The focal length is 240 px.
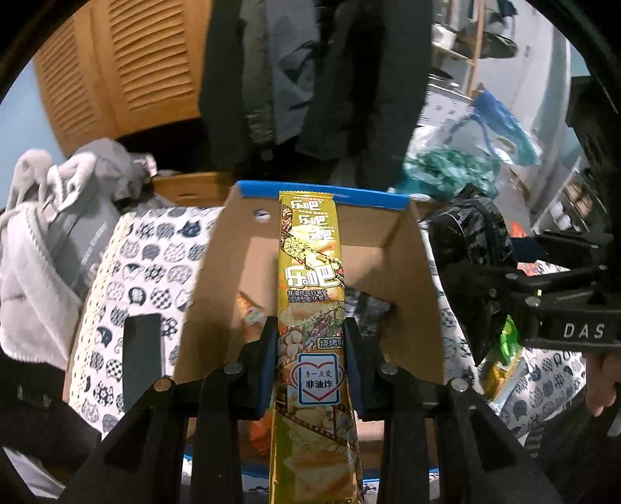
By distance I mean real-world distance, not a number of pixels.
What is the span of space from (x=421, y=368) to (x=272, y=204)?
10.45 inches

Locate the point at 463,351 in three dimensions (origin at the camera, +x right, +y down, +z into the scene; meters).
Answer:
(0.219, 0.127, 0.268)

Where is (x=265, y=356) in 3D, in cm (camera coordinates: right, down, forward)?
(-1.8, 3.8, 9.0)

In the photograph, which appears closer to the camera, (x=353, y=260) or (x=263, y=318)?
(x=263, y=318)

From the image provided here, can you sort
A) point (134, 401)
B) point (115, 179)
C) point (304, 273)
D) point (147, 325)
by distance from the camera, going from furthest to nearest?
point (115, 179) → point (147, 325) → point (134, 401) → point (304, 273)

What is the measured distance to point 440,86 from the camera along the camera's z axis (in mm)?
544

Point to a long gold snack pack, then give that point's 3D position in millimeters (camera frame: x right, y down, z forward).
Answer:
(311, 271), at (1, 6, 133)

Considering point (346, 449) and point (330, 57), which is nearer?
point (346, 449)

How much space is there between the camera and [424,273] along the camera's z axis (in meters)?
0.23

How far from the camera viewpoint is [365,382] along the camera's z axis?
2.95 inches

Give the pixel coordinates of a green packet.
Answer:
(508,348)

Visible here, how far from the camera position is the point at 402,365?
24.7cm

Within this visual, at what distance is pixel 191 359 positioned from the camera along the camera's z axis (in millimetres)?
181

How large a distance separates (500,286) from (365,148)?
17.57 inches

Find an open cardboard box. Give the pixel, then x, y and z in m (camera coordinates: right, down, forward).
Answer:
(411, 271), at (0.120, 0.012, 0.261)

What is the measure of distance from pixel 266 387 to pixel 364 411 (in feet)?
0.12

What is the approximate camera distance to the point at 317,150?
563 mm

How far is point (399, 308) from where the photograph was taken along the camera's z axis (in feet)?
0.93

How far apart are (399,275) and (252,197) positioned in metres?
0.22

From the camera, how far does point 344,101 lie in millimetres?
492
